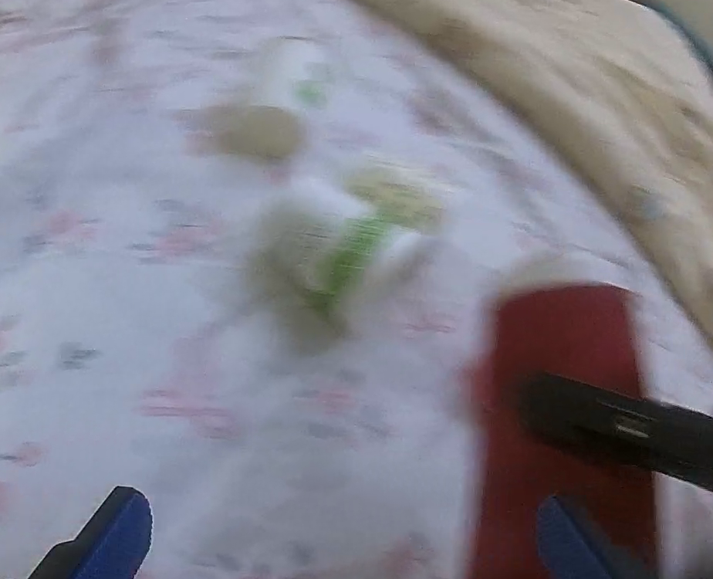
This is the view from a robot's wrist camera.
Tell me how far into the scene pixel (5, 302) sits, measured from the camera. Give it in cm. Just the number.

20.2

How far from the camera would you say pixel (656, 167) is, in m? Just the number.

0.502

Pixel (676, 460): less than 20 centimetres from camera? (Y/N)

Y.

